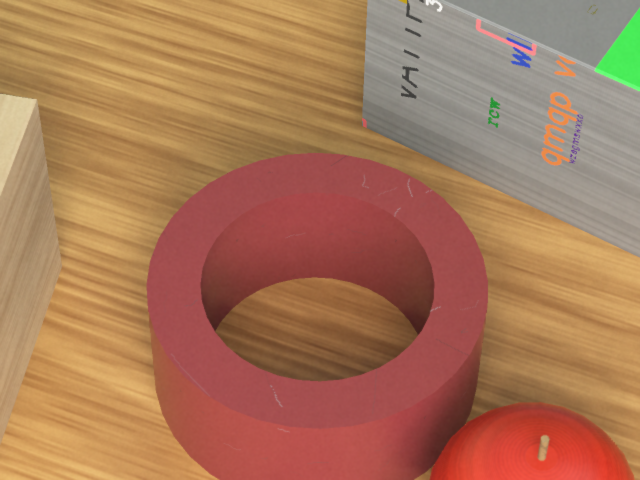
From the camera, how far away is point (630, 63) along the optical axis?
2.171 ft

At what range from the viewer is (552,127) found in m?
0.692

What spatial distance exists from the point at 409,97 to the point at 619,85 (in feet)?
0.306

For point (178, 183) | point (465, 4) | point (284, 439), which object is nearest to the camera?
point (284, 439)

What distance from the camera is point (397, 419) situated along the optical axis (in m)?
0.622

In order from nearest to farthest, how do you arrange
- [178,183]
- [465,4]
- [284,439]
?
[284,439] < [465,4] < [178,183]

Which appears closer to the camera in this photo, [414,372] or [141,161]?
[414,372]

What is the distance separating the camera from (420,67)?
0.709 m

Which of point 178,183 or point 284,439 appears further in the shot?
point 178,183

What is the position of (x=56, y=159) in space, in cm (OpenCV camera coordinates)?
(-9.8, -3.0, 74.1)

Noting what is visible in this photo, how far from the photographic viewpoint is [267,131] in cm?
75.1

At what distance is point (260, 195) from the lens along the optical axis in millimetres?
670

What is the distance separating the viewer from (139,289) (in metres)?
0.705

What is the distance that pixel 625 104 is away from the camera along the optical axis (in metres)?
0.664

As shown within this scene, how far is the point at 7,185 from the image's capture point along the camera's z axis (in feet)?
2.037

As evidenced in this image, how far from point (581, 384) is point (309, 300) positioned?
9.9cm

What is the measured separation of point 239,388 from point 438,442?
0.073m

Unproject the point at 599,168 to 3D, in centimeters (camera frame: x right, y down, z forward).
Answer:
(9.7, -2.5, 69.4)

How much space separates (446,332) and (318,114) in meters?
0.148

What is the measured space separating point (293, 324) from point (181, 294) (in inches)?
2.52

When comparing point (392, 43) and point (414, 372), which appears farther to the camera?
point (392, 43)

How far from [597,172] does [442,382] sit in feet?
0.374

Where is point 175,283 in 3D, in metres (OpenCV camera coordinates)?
(-0.047, 0.014, 0.648)
